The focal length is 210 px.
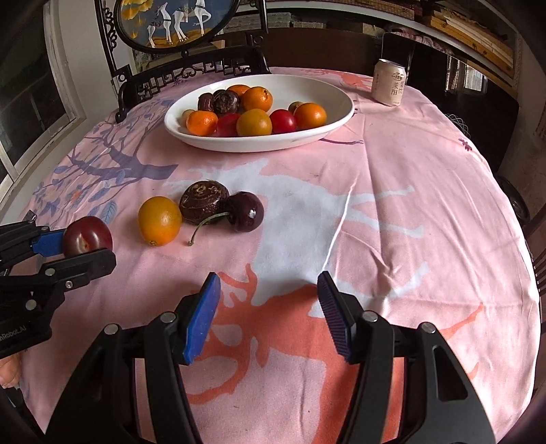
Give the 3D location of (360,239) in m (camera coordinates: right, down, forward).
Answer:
(0.066, 0.012, 0.144)

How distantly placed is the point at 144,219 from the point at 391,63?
44.9cm

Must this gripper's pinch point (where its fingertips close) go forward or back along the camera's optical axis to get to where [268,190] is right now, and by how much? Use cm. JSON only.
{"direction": "forward", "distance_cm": 5.1}

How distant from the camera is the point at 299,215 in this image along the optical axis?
0.16 metres

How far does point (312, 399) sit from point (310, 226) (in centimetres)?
11.9

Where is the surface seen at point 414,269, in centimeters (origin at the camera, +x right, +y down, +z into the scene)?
(10.4, 3.3, 12.3)

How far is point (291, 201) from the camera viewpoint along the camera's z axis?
17.1cm

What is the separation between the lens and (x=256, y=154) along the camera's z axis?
20.9 centimetres

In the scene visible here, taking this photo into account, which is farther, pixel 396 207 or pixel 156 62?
pixel 156 62

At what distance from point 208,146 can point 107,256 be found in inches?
5.34

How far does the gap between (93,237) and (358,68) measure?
3.911 ft

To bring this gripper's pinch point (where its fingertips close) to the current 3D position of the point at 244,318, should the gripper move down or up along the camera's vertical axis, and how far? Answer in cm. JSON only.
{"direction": "down", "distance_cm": 2.1}

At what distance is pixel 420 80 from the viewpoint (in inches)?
61.81

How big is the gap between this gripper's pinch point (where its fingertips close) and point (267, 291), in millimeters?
7

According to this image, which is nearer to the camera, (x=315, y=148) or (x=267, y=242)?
(x=267, y=242)

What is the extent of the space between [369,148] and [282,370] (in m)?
0.23

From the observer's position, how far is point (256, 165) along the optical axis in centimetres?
20.0

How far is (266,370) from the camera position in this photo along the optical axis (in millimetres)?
97

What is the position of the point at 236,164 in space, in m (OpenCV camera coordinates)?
(-0.033, -0.058, 0.203)

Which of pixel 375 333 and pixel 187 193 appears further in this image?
pixel 187 193

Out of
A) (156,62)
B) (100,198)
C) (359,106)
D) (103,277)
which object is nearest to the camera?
(103,277)

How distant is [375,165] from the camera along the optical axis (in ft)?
0.64

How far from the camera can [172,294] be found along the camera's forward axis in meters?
0.13

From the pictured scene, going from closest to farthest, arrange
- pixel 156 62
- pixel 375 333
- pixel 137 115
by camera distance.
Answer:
1. pixel 375 333
2. pixel 137 115
3. pixel 156 62

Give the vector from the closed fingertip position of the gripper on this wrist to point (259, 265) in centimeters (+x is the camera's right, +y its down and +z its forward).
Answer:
(-0.8, -0.8, 1.0)

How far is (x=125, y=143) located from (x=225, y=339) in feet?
1.14

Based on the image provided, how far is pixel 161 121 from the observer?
299mm
